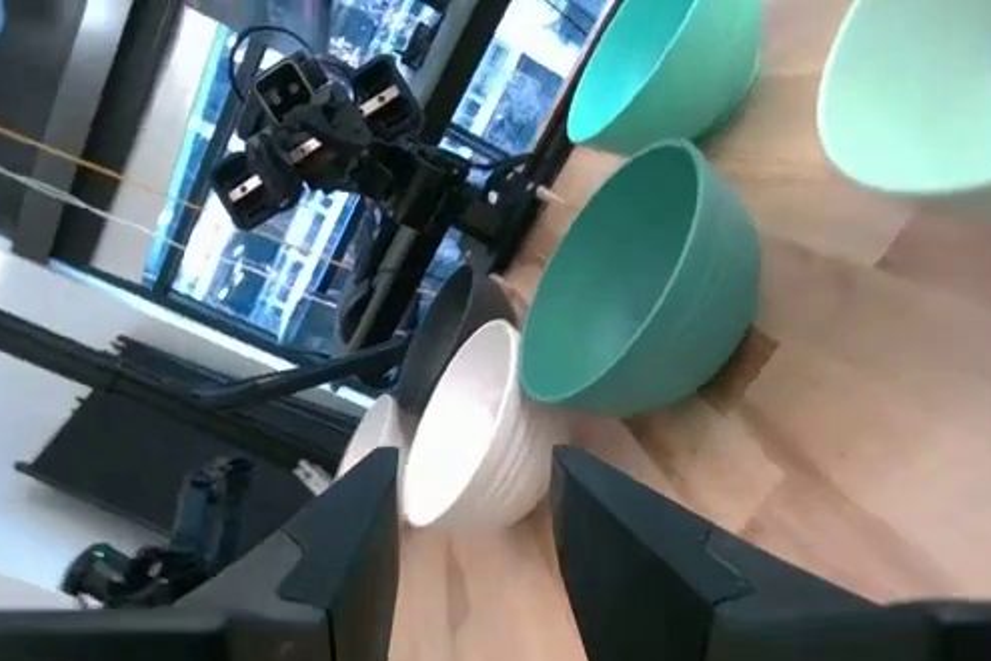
Along the gripper's pointing direction, the white bowl near (x=477, y=473) lies ahead of the fingertips by 0.24 meters.
The distance from the fingertips to the black bowl near (x=473, y=301) is 0.45 meters.
To line the gripper up with the white bowl near (x=477, y=473) in its own frame, it must move 0.14 meters down.
